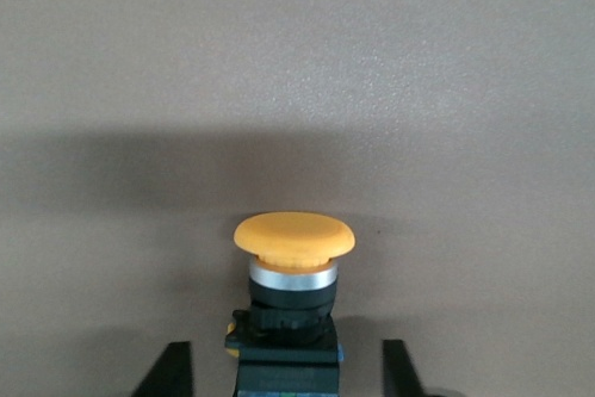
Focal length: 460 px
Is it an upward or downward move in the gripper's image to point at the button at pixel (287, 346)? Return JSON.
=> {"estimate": "up"}
